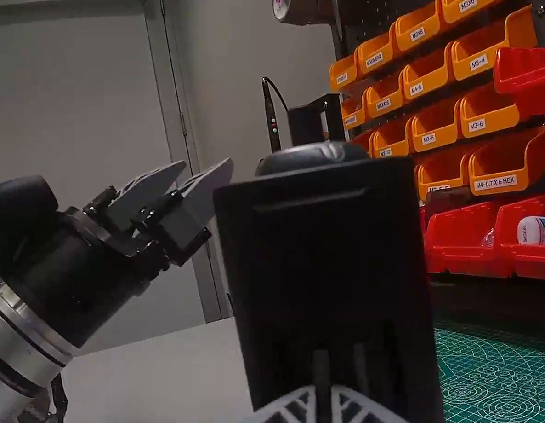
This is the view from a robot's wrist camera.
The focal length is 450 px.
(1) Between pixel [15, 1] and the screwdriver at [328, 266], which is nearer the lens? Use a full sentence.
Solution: Of the screwdriver at [328, 266] and pixel [15, 1], the one in front from the camera's view is the screwdriver at [328, 266].
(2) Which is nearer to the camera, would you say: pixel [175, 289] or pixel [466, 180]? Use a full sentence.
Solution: In the depth comparison of pixel [175, 289] and pixel [466, 180], the closer one is pixel [466, 180].
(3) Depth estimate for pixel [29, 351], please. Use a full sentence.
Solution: The depth at pixel [29, 351] is 29.5 cm.
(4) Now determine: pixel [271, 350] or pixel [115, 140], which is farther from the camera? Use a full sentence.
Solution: Of pixel [271, 350] and pixel [115, 140], the one sitting further away is pixel [115, 140].
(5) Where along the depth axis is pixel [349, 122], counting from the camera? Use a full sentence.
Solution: From where the picture was taken, pixel [349, 122] is about 82.1 cm away.
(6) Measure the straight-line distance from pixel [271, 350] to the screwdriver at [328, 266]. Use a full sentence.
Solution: The Euclidean distance from pixel [271, 350] to the screwdriver at [328, 266] measures 2.9 cm.
